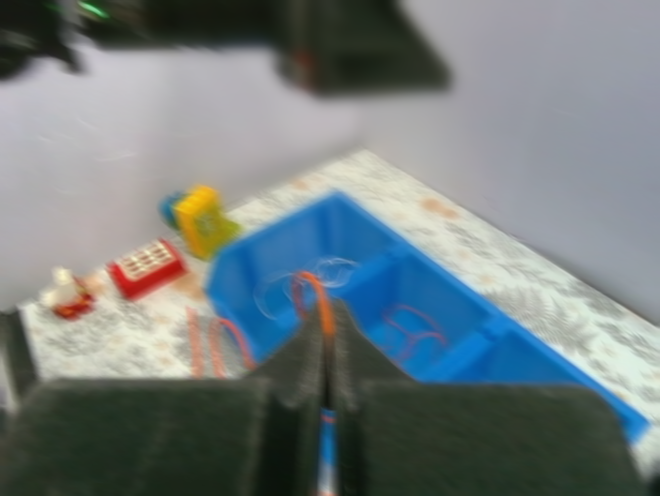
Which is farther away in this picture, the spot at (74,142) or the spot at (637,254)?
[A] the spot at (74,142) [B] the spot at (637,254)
A
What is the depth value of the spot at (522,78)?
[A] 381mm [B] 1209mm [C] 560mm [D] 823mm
C
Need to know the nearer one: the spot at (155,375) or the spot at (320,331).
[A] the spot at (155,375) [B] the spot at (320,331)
B
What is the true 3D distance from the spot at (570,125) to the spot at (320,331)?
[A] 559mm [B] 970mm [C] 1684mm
A
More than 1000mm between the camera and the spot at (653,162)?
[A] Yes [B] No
B
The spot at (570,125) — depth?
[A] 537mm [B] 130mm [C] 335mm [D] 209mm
A
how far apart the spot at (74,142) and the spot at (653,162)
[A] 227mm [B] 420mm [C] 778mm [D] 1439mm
C
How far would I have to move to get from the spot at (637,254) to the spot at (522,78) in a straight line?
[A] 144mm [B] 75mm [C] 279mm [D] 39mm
C
